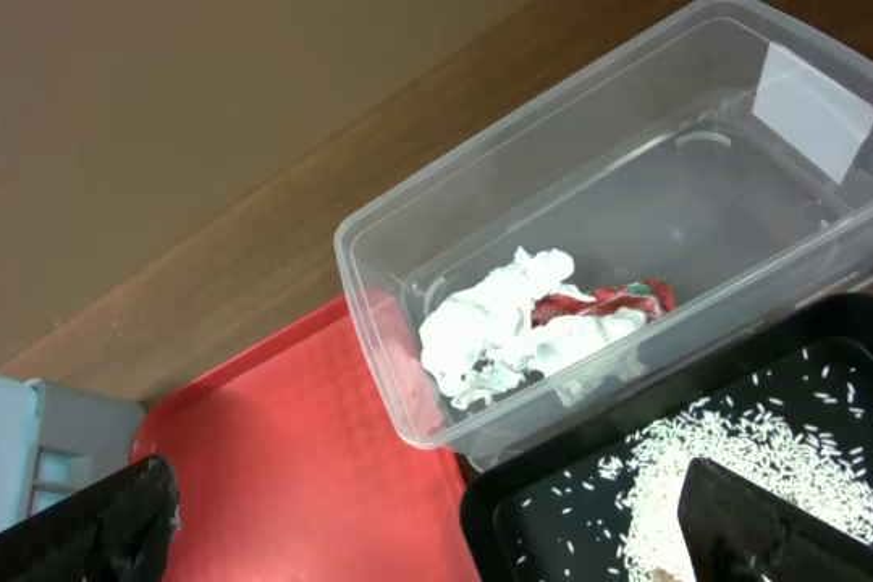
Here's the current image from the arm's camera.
How far forward of the tool tip is the black tray at 856,333, along the tool axis? Report lengths in millimetres. No need to be exact. Roughly 198 mm
The black tray at 856,333 sits on which side of the fingers, left or right? Right
